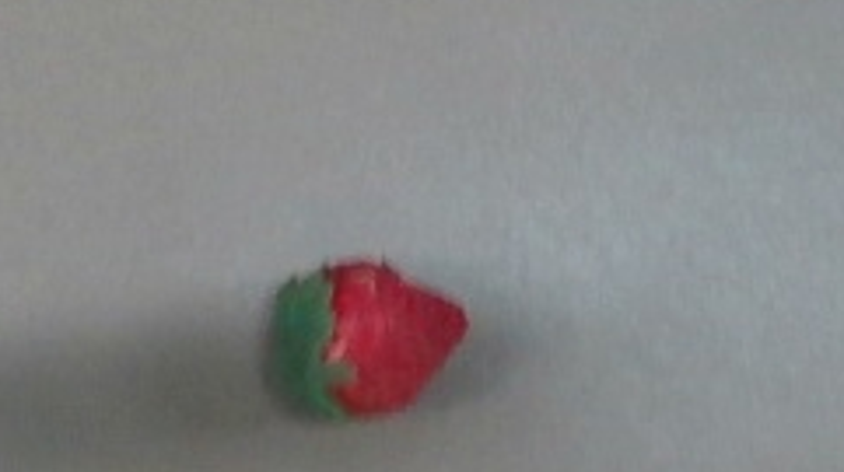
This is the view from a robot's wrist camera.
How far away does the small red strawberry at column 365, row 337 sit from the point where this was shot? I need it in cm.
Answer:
26.5 cm
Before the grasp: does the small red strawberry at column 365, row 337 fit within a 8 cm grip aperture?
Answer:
yep
